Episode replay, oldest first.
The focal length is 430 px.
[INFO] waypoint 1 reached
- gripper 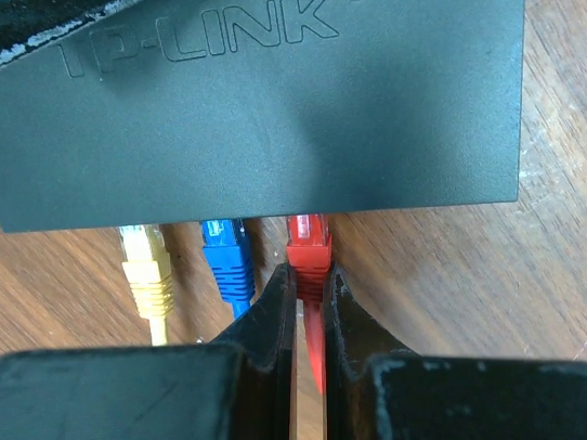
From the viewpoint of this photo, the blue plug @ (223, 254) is 13.9cm away.
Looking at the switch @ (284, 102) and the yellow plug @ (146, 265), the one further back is the yellow plug.
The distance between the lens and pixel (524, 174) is 12.4cm.
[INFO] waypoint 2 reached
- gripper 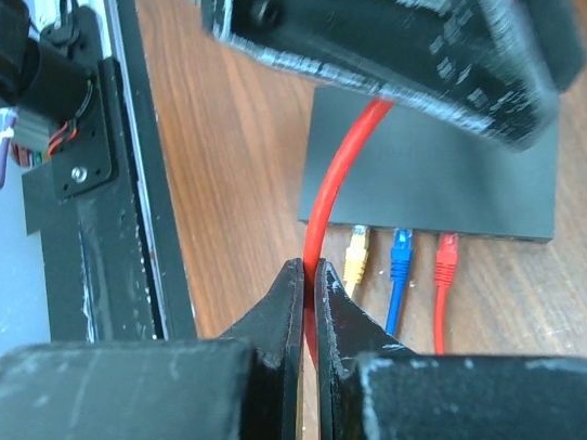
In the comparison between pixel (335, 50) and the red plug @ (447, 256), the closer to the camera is pixel (335, 50).
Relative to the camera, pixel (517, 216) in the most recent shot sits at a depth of 24.2cm.
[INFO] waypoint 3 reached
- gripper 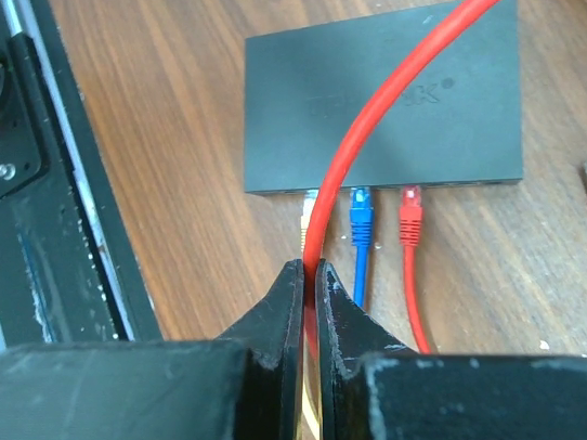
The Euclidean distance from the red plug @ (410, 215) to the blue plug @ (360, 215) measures 2.9cm.
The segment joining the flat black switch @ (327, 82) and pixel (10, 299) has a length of 32.0cm.
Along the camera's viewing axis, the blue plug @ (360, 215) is 24.6cm out.
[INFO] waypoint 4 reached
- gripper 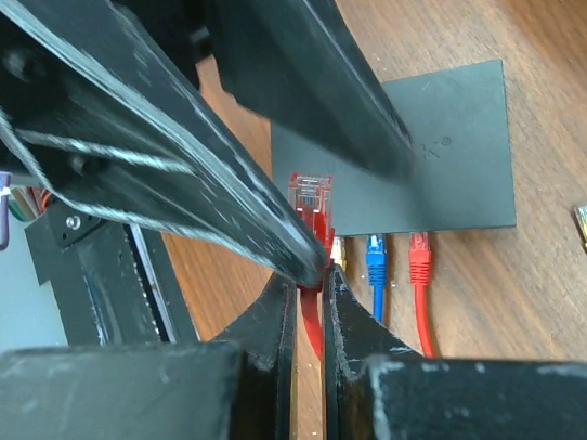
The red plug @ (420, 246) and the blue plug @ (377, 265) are 3.1cm apart.
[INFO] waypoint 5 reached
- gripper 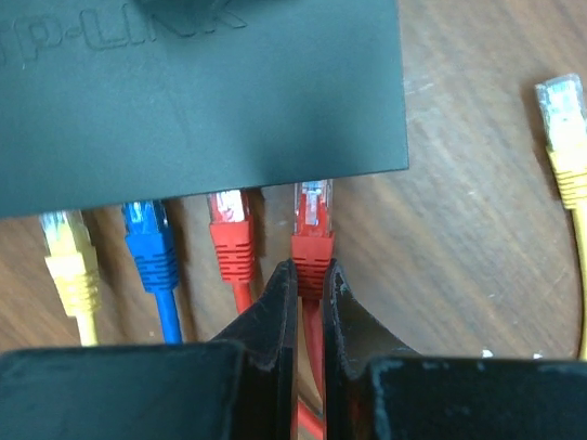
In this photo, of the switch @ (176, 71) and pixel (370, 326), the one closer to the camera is pixel (370, 326).
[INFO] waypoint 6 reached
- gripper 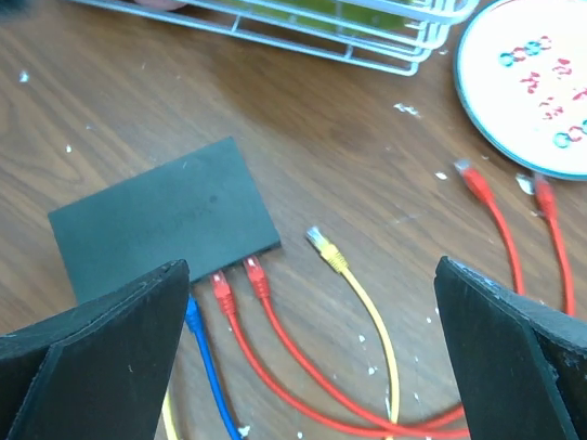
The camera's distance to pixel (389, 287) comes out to 35.1cm.
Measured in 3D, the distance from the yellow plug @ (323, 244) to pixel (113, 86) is 24.4cm.
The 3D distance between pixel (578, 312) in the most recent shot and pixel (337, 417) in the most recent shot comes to 22.0cm.
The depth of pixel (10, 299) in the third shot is 36.7cm.
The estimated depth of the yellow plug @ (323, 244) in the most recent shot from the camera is 35.2cm.
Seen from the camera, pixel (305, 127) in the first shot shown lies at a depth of 10.8cm.
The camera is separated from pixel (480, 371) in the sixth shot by 10.7cm.
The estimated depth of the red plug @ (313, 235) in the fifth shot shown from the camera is 13.4cm.
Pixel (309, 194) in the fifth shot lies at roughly 13.0cm from the camera.
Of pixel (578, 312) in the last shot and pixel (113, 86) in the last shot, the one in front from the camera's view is pixel (578, 312) in the last shot.
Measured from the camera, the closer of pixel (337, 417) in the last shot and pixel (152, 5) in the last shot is pixel (337, 417) in the last shot.
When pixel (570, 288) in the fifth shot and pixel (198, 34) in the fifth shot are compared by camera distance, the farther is pixel (570, 288) in the fifth shot.
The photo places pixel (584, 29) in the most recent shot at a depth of 40.5cm.
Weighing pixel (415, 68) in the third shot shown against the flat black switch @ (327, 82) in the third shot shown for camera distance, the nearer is pixel (415, 68) in the third shot shown.
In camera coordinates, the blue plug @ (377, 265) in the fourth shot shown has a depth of 27.8cm.
